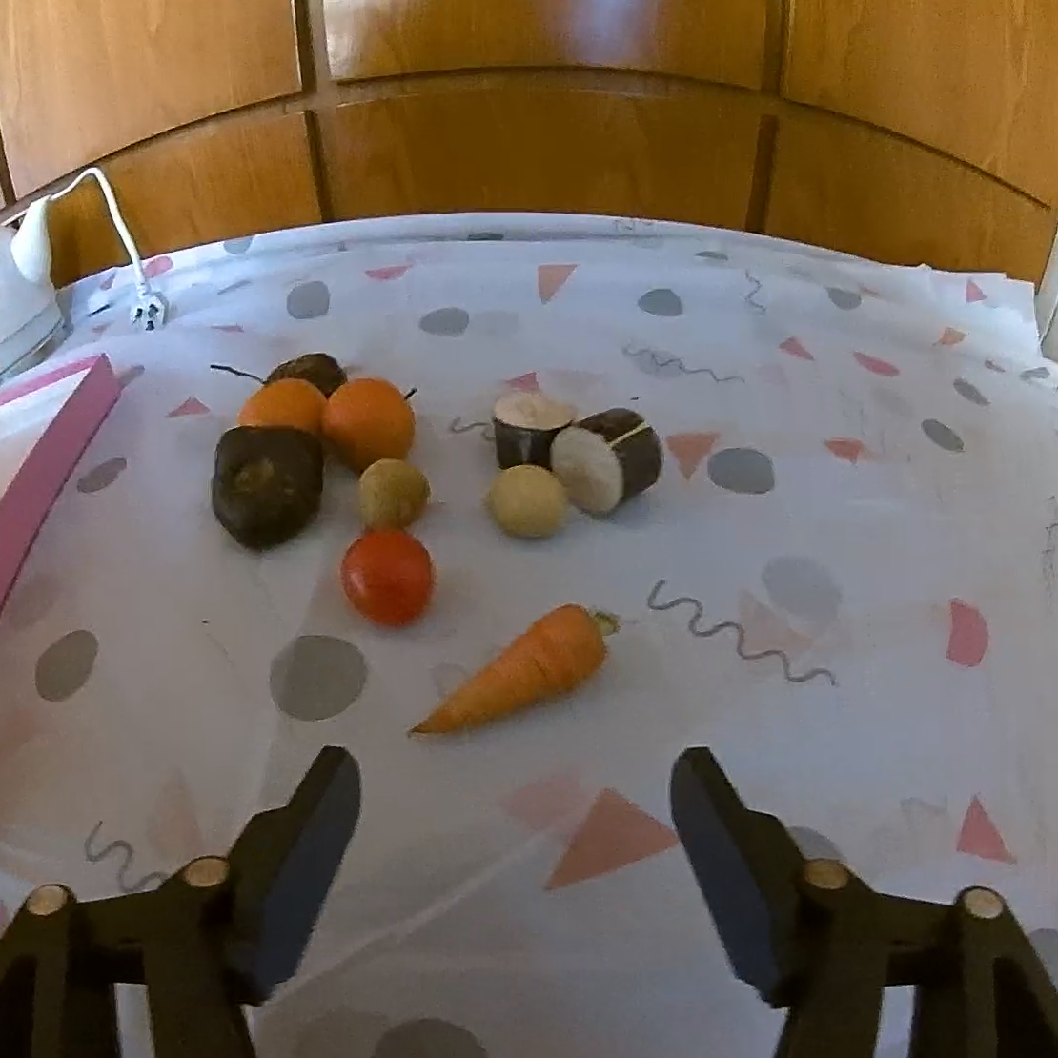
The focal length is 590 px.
The width of the tomato is 0.031 meters.
Of the dark fruit at (x=269, y=472) and the orange carrot, nearest the camera position is the orange carrot.
The distance between the lens and the tomato is 0.173 meters.
